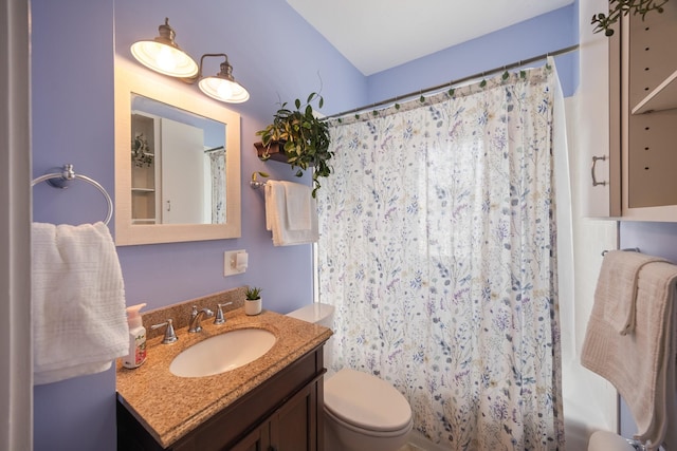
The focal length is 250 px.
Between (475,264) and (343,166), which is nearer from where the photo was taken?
(475,264)

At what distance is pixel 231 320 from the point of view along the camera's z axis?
1.20 meters

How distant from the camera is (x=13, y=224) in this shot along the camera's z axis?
0.98 ft

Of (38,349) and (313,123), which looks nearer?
(38,349)

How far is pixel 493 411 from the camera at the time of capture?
1.32 m

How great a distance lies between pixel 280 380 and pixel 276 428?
15 centimetres

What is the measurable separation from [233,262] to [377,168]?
1.02m

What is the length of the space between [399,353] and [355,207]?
0.97 metres

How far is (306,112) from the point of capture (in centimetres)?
142

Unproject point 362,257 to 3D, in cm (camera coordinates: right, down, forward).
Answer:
(16, 21, 170)

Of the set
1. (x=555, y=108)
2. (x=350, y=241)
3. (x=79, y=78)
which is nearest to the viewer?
(x=79, y=78)

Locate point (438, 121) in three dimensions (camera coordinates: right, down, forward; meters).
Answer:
(0.56, -0.58, 1.42)

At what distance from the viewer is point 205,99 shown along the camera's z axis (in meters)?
1.19

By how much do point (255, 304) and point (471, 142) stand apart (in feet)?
4.58

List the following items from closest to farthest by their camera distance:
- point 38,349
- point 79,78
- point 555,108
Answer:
point 38,349 → point 79,78 → point 555,108

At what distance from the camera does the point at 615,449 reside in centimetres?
78

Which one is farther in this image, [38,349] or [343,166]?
[343,166]

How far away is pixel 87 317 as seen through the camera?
499mm

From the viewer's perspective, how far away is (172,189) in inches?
43.1

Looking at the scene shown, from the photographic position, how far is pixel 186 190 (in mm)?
1143

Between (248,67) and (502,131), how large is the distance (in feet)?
4.56

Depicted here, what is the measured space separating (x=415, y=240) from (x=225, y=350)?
3.70 ft

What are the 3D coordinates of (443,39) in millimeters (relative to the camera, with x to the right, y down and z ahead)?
(829, -1466, 1996)
